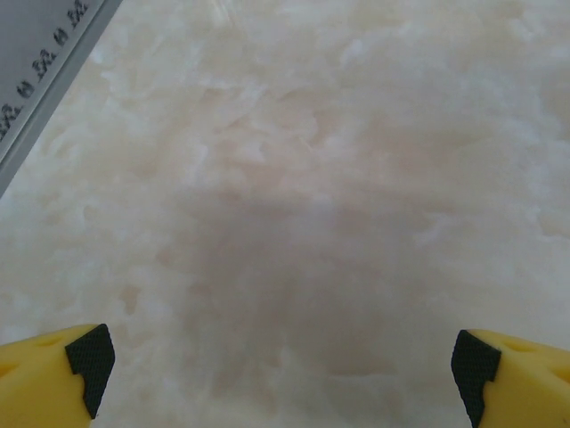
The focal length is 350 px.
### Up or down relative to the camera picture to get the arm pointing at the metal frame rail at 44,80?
up

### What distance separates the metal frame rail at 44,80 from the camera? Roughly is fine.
approximately 11 inches

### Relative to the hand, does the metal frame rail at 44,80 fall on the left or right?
left

